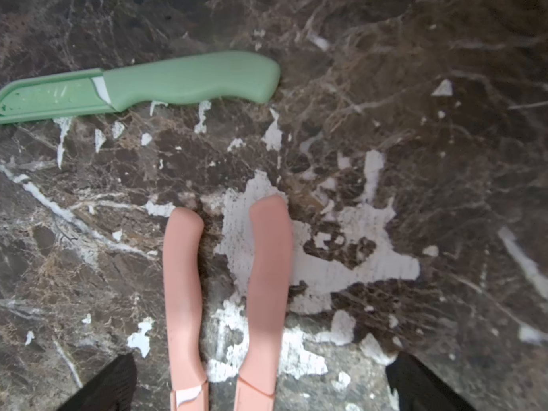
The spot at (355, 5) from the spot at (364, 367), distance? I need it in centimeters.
15.0 centimeters
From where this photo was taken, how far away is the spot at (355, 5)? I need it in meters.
0.120 meters
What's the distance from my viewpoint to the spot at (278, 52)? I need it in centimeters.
12.6 centimeters
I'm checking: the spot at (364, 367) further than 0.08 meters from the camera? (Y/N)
Y
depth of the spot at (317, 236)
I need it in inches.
4.9 inches
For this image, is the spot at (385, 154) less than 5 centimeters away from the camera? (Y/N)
N
